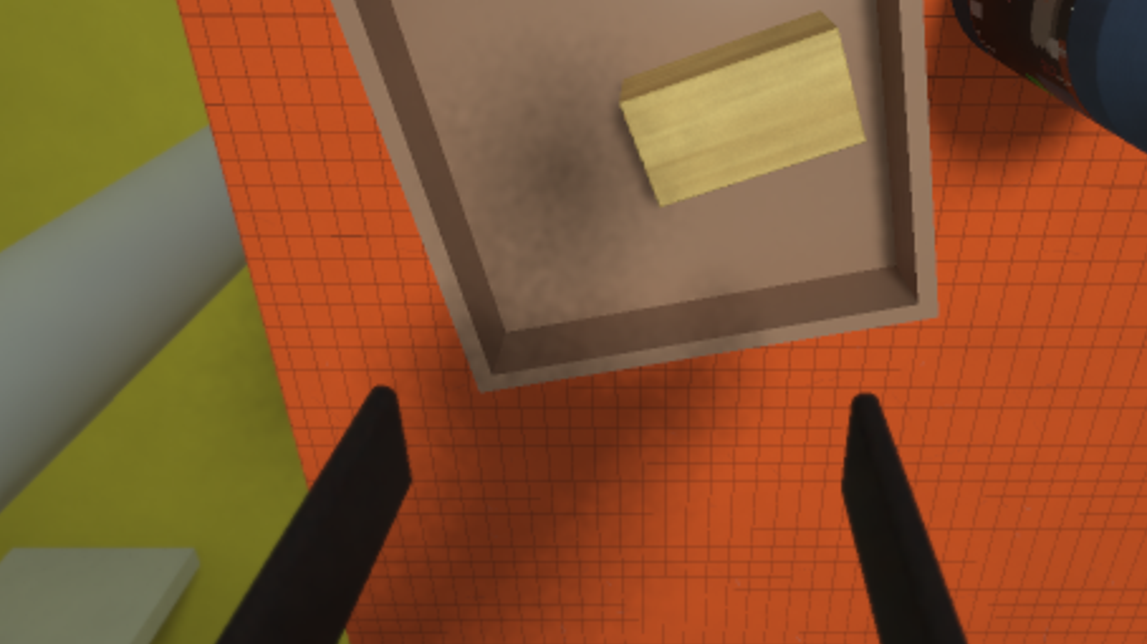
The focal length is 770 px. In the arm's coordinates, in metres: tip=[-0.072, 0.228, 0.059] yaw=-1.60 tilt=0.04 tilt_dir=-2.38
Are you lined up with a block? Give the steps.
Block: pixel (744, 109)
Spot straight below the gripper: (640, 170)
Gap right in the picture ≈ 0.029 m
Gap up in the picture ≈ 0.028 m
Picture right, in the arm's axes = (cos(yaw), sin(yaw)) = (cos(-1.60), sin(-1.60)) = (-0.029, -1.000)
Picture up, in the arm's axes = (-sin(yaw), cos(yaw)) = (1.000, -0.029)
Move = gap right × picture right + gap up × picture up = 0.029 × (-0.029, -1.000) + 0.028 × (1.000, -0.029) = (0.027, -0.030) m
New position = tip + move = (-0.072, 0.228) + (0.027, -0.030) = (-0.045, 0.198) m
Length of the move = √(0.027² + (-0.030)²) = 0.040 m
Lined up (within 0.02 m)? 0.040 ≥ 0.02, so no
